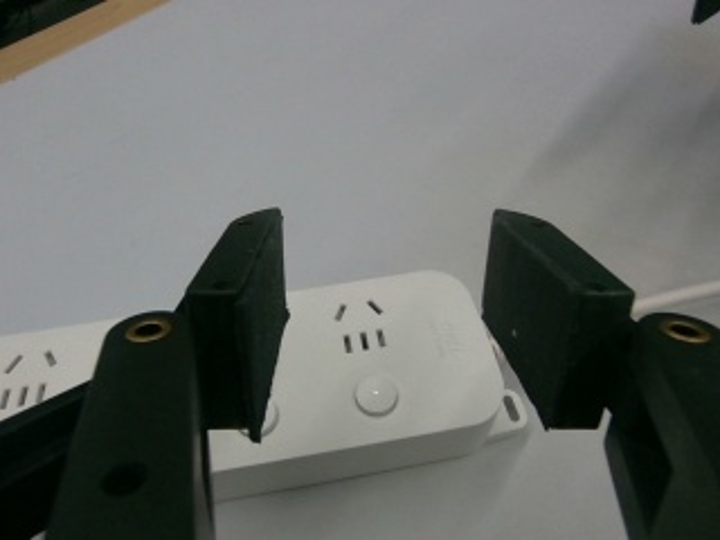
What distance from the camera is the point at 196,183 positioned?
0.944 feet

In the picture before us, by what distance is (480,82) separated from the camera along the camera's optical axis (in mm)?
345

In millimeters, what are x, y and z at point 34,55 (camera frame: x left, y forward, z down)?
(278, 409, -184)

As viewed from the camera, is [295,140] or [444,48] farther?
[444,48]

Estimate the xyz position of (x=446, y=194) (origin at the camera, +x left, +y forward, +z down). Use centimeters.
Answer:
(-4.9, 27.6, -4.2)

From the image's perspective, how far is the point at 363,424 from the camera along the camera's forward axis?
166mm

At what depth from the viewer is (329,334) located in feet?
0.61

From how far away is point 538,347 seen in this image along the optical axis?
90 mm

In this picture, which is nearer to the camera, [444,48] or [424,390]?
[424,390]

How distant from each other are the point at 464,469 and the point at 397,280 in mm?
77

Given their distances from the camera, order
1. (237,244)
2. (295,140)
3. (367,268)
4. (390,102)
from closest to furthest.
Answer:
(237,244)
(367,268)
(295,140)
(390,102)

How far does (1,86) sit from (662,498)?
0.46m

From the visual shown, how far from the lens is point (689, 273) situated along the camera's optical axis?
237 millimetres

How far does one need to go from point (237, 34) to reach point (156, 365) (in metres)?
0.40

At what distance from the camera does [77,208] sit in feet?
0.91

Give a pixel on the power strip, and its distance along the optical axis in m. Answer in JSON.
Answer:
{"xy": [403, 361], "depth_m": 0.180}

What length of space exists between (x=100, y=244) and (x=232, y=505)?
16.0 centimetres

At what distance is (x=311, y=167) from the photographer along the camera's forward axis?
0.29m
